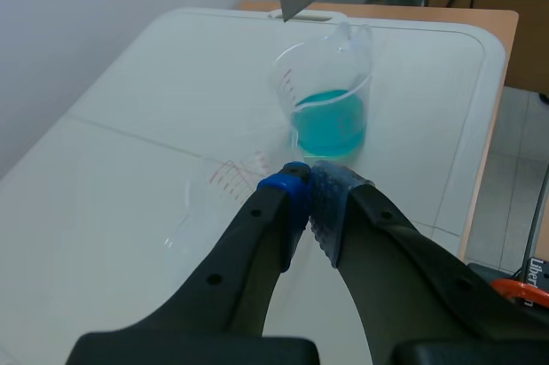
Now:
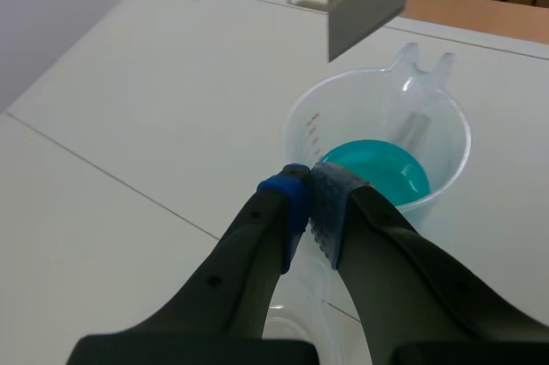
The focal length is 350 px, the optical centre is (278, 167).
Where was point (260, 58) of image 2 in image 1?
[251, 55]
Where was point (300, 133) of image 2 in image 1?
[280, 82]
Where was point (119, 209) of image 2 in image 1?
[161, 161]
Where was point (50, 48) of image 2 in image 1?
[86, 73]
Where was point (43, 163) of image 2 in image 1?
[100, 142]
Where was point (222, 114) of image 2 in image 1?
[228, 93]
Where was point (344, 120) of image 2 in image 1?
[308, 75]
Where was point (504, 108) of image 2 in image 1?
[417, 63]
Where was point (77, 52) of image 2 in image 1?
[114, 69]
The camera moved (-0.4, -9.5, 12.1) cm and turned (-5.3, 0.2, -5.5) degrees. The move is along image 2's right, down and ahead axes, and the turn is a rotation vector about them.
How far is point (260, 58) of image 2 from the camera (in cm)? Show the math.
Match in image 1: (251, 55)
Lens distortion: small
Corrected for the turn = (251, 55) rotated by (5.3, -0.2, 5.5) degrees = (262, 16)
Parallax in y = 16 - 58 = -42 px
Pixels from centre = 16 - 167 = -151 px
Depth = (focal length × move down - pixels from centre × move ahead) / parallax = (350 × (-9.5) - (-151) × 12.1) / (-42) = (-3325 - (-1827.1)) / (-42) = -1497.9 / (-42) = 35.7 cm
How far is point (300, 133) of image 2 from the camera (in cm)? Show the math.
Match in image 1: (280, 82)
Lens distortion: small
Corrected for the turn = (280, 82) rotated by (5.3, -0.2, 5.5) degrees = (289, 47)
Parallax in y = 47 - 133 = -86 px
Pixels from centre = 47 - 167 = -120 px
Depth = (focal length × move down - pixels from centre × move ahead) / parallax = (350 × (-9.5) - (-120) × 12.1) / (-86) = (-3325 - (-1452)) / (-86) = -1873 / (-86) = 21.8 cm
